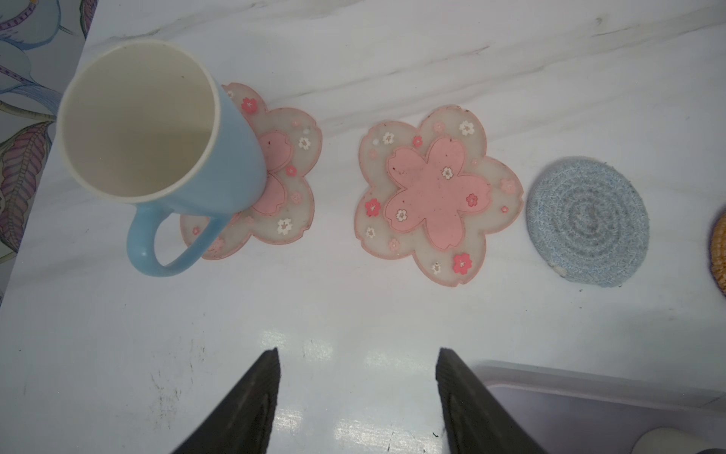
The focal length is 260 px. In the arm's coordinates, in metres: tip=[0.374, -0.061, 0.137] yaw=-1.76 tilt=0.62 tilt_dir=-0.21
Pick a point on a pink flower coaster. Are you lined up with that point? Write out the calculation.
Pink flower coaster: pixel (444, 194)
Going straight down, the gripper lands at: (358, 306)
Error right in the picture ≈ 0.079 m
Error up in the picture ≈ 0.093 m
Picture right, in the arm's axes = (cos(yaw), sin(yaw)) = (cos(-1.76), sin(-1.76)) = (-0.188, -0.982)
Picture up, in the arm's axes = (-sin(yaw), cos(yaw)) = (0.982, -0.188)
Move = error right × picture right + error up × picture up = 0.079 × (-0.188, -0.982) + 0.093 × (0.982, -0.188) = (0.076, -0.095) m
Goal = tip + move = (0.374, -0.061) + (0.076, -0.095) = (0.450, -0.156) m
Length of the move = √(0.076² + (-0.095)²) = 0.122 m
Lined up (within 0.02 m)? 0.122 ≥ 0.02, so no
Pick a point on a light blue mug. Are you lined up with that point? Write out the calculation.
Light blue mug: pixel (157, 140)
Going straight down, the gripper lands at: (358, 306)
Error right in the picture ≈ -0.140 m
Error up in the picture ≈ 0.115 m
Picture right, in the arm's axes = (cos(yaw), sin(yaw)) = (cos(-1.76), sin(-1.76)) = (-0.188, -0.982)
Picture up, in the arm's axes = (-sin(yaw), cos(yaw)) = (0.982, -0.188)
Move = error right × picture right + error up × picture up = -0.140 × (-0.188, -0.982) + 0.115 × (0.982, -0.188) = (0.139, 0.116) m
Goal = tip + move = (0.374, -0.061) + (0.139, 0.116) = (0.513, 0.055) m
Length of the move = √(0.139² + 0.116²) = 0.181 m
Lined up (within 0.02 m)? 0.181 ≥ 0.02, so no
